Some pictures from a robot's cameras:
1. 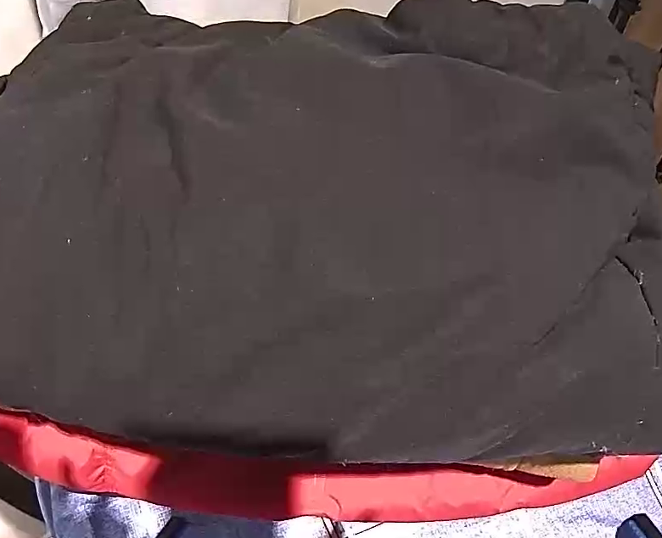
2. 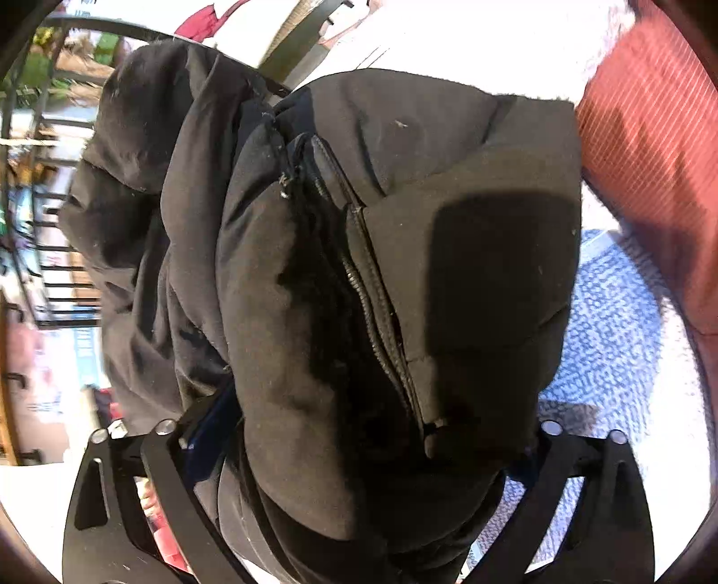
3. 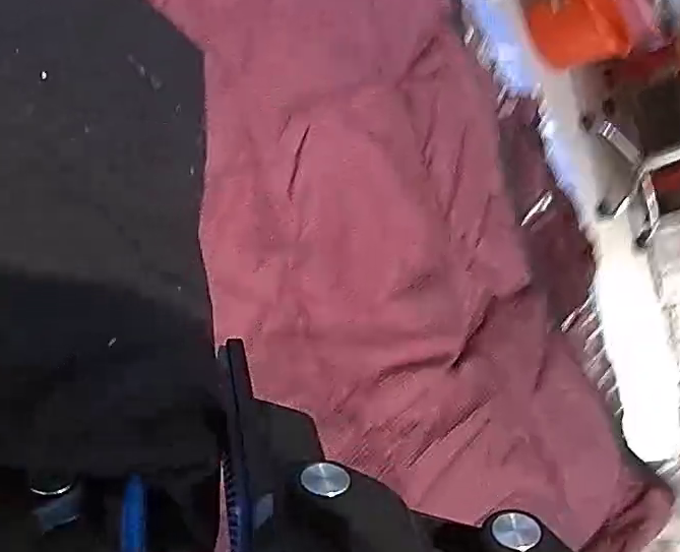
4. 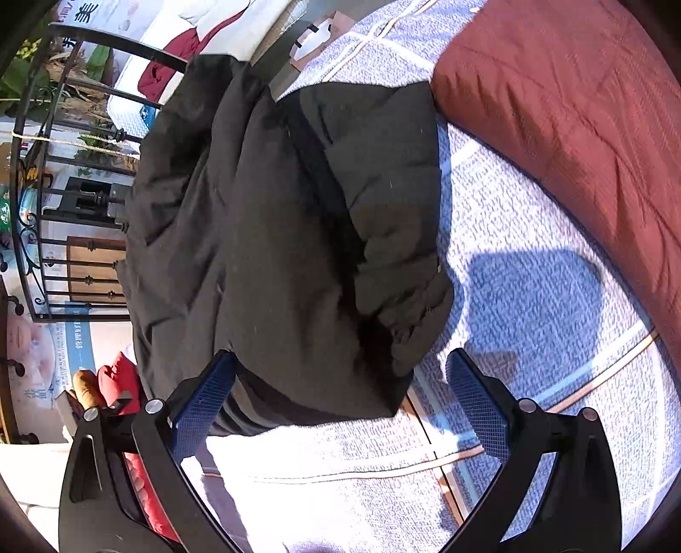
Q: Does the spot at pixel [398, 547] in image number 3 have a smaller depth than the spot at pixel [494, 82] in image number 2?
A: yes
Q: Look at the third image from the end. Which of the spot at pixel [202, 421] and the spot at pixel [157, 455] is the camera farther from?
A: the spot at pixel [202, 421]
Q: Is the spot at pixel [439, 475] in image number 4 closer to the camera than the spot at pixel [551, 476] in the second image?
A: no
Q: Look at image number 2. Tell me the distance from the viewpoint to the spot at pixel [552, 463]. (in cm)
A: around 4.8 centimetres
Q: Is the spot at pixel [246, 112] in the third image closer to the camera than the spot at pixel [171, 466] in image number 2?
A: no
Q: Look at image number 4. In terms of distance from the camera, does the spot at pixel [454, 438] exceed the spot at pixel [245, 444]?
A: no
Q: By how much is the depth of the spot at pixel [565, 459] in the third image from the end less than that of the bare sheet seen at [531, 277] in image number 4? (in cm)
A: 6.6 centimetres
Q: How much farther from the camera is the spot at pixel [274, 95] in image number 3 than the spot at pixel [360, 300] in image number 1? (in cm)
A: 3.6 centimetres
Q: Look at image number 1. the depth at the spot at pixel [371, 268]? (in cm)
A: around 19.9 centimetres
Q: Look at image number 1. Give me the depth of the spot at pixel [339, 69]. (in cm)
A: around 23.9 centimetres
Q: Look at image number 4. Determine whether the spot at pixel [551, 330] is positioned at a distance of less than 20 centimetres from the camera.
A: yes
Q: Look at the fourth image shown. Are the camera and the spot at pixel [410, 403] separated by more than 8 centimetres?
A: yes
